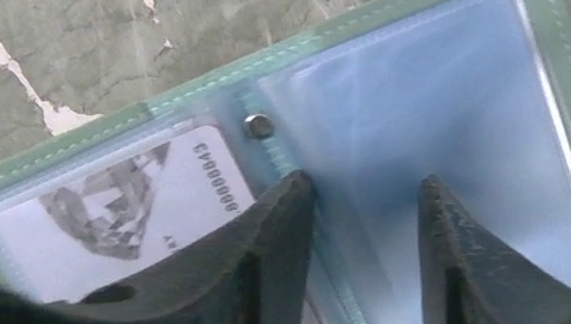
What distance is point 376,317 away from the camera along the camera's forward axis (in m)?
0.160

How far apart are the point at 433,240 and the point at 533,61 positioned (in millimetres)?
61

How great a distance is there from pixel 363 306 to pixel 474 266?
0.076m

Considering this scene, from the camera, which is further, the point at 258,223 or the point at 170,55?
the point at 170,55

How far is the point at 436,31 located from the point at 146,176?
0.074 meters

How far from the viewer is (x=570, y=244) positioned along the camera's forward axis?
152 millimetres

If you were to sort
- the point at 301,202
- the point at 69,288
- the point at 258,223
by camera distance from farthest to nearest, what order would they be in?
1. the point at 69,288
2. the point at 301,202
3. the point at 258,223

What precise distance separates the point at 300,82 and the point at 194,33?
0.093 ft

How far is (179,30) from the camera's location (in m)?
0.146

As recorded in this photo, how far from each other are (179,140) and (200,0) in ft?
0.107

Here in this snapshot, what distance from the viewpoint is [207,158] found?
143mm

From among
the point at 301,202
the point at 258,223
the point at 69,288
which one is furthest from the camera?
the point at 69,288

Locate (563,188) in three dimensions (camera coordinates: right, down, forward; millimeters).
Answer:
(71, 7, 147)

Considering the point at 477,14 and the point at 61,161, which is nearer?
the point at 477,14

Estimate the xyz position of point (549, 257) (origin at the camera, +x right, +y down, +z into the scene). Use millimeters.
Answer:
(69, 25, 152)

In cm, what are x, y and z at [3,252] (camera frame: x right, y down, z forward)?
(-6.3, 2.0, 15.2)

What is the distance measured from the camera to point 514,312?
68 mm

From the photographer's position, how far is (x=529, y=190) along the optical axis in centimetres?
14.7

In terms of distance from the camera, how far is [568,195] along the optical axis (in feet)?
0.485

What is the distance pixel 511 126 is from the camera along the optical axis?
14.1 centimetres

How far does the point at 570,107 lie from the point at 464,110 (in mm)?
27

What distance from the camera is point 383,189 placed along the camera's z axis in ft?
0.489
